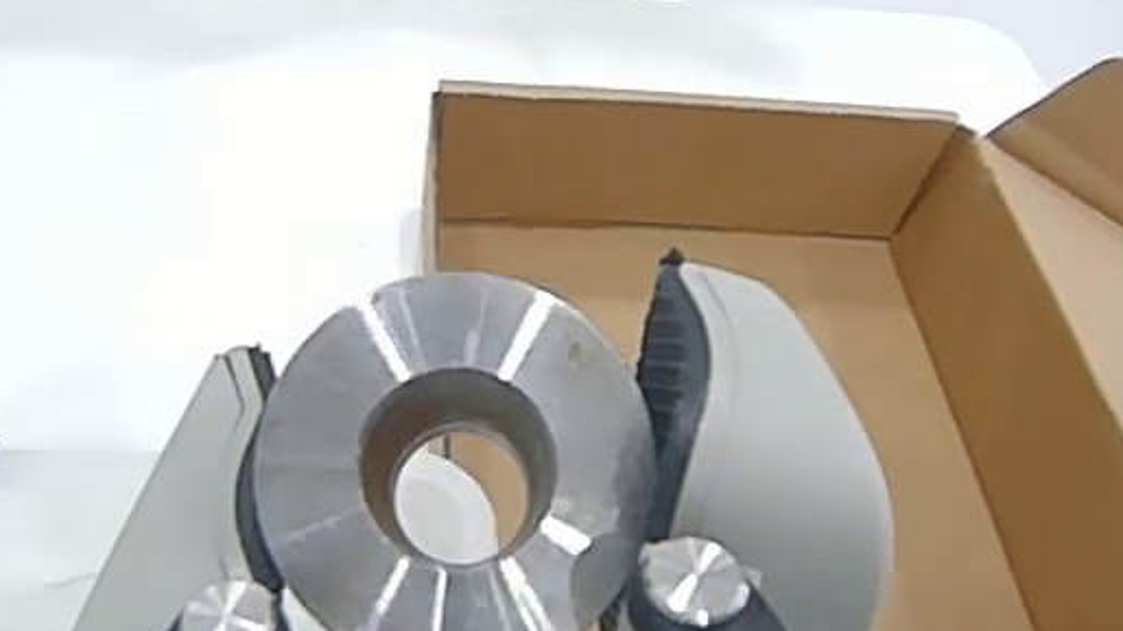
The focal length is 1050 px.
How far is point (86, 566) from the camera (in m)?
0.274
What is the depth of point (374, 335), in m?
0.111
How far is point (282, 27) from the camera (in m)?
0.501
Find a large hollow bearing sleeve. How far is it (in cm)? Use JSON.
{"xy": [420, 361], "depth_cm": 11.1}
